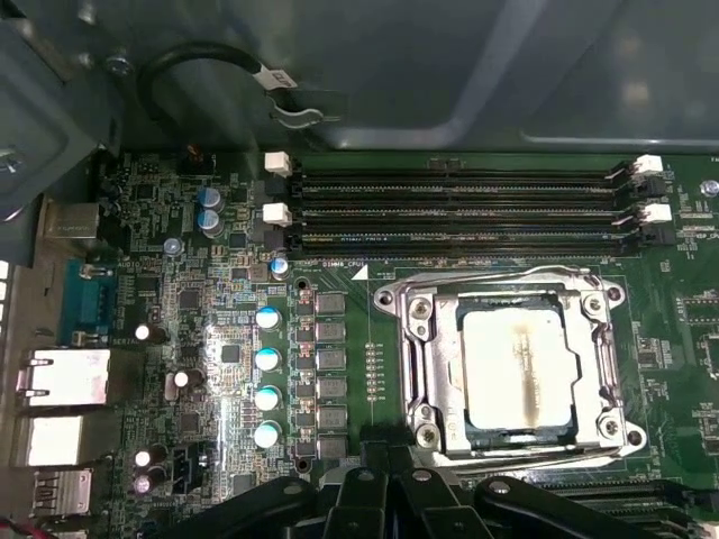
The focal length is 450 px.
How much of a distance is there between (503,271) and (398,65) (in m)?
0.089

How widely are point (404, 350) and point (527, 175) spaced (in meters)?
0.092

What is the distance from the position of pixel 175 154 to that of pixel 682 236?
0.220 metres

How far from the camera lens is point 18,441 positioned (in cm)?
13.1

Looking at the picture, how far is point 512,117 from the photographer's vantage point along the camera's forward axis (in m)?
0.172

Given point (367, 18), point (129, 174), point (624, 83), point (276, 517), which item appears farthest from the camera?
point (129, 174)

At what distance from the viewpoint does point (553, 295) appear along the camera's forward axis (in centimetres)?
17.6

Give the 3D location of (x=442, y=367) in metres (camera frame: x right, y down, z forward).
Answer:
(0.031, 0.035, 0.167)

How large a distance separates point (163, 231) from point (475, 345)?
13.0 centimetres

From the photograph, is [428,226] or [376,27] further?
[428,226]

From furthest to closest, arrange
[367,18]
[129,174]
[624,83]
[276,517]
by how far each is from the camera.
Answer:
1. [129,174]
2. [624,83]
3. [367,18]
4. [276,517]

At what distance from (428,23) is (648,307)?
0.144 meters

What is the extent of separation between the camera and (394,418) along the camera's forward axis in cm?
16.8

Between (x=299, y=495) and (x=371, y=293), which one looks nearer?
(x=299, y=495)

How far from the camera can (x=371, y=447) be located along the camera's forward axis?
0.139m

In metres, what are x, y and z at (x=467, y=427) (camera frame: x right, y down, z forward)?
(0.040, 0.057, 0.165)

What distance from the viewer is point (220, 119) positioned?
6.51 inches

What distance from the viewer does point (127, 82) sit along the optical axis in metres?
0.139

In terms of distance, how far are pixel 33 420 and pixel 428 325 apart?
134 millimetres

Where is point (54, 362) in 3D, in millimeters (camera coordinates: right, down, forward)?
(-94, 27, 135)

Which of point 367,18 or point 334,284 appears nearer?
point 367,18

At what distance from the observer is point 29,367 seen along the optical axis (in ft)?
0.442

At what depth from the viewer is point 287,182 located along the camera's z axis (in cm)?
17.2
